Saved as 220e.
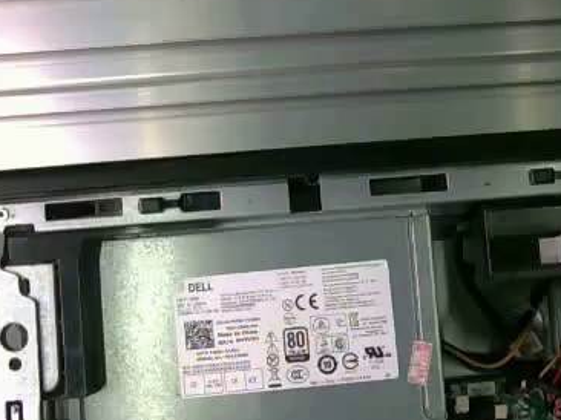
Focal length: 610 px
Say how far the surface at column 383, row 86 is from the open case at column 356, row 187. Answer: approximately 7.7 inches
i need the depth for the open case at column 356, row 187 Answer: approximately 8.2 inches
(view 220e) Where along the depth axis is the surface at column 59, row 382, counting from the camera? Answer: approximately 8.0 inches
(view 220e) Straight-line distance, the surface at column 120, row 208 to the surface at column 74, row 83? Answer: approximately 8.4 inches
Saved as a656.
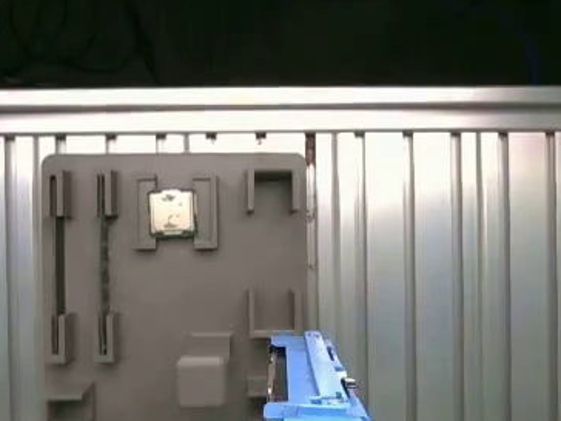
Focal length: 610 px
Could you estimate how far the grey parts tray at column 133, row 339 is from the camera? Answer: approximately 18.6 inches
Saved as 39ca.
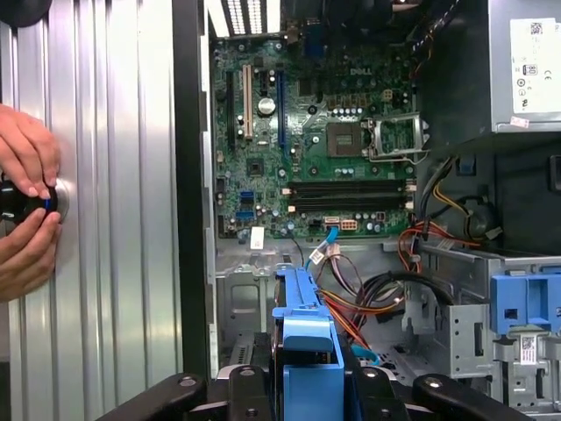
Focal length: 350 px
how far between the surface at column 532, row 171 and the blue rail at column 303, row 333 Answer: approximately 14.7 inches
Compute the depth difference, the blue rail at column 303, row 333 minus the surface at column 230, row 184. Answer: approximately -11.9 inches
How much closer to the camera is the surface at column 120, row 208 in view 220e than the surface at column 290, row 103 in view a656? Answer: 11.3 inches
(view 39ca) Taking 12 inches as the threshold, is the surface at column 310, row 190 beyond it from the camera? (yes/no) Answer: yes
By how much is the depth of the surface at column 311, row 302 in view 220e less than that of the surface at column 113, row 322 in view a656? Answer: 9.5 inches
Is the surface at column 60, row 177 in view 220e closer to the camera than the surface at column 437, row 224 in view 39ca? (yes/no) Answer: yes
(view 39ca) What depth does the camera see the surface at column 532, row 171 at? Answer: approximately 14.5 inches
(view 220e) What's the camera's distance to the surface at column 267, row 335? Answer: approximately 8.4 inches
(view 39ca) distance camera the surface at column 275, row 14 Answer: approximately 14.5 inches
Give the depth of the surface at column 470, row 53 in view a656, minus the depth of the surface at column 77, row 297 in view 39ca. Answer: 36.8 inches
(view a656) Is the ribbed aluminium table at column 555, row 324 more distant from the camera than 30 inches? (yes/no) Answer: no
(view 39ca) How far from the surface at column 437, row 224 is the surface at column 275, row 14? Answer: approximately 12.2 inches
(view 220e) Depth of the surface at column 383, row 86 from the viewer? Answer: approximately 15.3 inches
